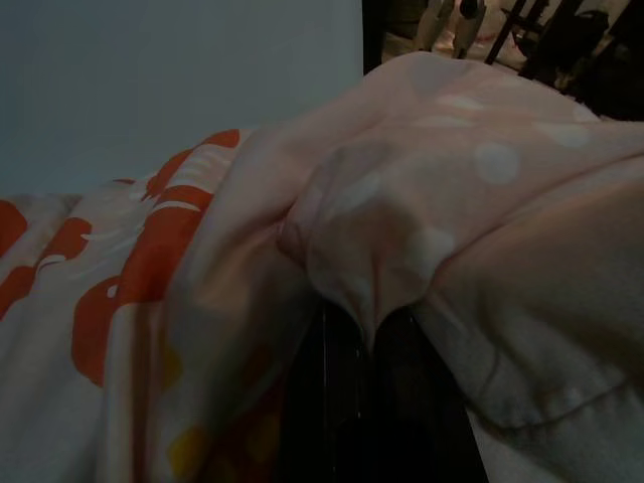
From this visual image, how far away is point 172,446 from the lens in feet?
0.257

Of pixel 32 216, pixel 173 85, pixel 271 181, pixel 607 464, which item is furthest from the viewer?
pixel 173 85

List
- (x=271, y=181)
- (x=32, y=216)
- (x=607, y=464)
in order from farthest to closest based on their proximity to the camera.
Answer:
(x=32, y=216)
(x=271, y=181)
(x=607, y=464)

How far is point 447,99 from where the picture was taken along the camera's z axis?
0.127 meters

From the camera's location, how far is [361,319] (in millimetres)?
79

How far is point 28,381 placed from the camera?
0.099m

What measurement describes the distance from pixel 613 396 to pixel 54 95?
31.7cm

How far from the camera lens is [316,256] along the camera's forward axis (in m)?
0.084

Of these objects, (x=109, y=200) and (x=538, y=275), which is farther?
(x=109, y=200)

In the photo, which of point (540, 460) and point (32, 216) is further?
point (32, 216)

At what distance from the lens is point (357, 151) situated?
9.4 cm

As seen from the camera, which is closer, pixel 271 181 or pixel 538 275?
pixel 538 275

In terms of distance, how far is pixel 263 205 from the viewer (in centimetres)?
10.0

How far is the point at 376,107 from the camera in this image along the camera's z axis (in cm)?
12.9

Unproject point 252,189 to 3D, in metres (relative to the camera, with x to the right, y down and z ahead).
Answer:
(-0.018, -0.011, 0.102)

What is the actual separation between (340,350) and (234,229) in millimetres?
39

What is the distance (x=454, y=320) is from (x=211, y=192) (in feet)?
0.292

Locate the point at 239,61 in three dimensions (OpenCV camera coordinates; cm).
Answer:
(-5.6, -11.9, 28.0)

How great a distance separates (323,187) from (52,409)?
0.080 m

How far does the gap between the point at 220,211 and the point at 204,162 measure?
0.061 meters

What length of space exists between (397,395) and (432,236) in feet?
0.097

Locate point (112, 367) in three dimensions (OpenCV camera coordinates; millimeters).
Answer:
(-44, 28, 85)

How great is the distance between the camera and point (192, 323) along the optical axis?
0.086m
